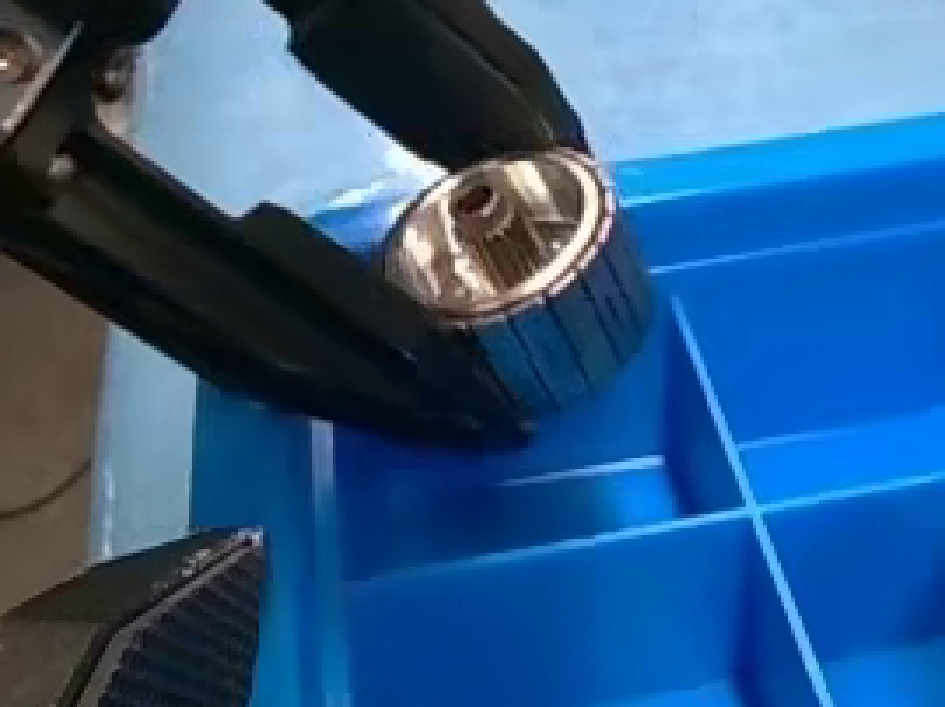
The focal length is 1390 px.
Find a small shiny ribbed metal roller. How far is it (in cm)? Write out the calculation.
Location: (512, 253)
Opposite edges: (448, 177), (631, 360)
Apparent span = √((631 - 448)² + (360 - 177)²) = 259 px
Real span ≈ 3.6 cm
Depth = focal length · real span / apparent span = 1390 · 3.6 / 259 = 19.3 cm
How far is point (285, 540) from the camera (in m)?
0.181
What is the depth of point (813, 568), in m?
0.206
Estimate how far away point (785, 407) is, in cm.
25.0
